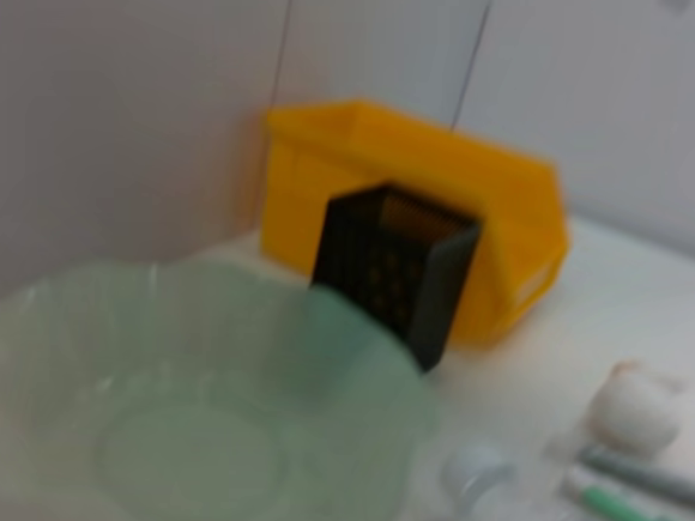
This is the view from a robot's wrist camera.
The z-distance from the camera to the point at x=7, y=376 is 345 mm.
Between the point at x=364, y=373 and the point at x=370, y=119, the object deeper in the scene is the point at x=370, y=119.
The distance from the camera to the point at x=374, y=300 comes out to 426 mm.
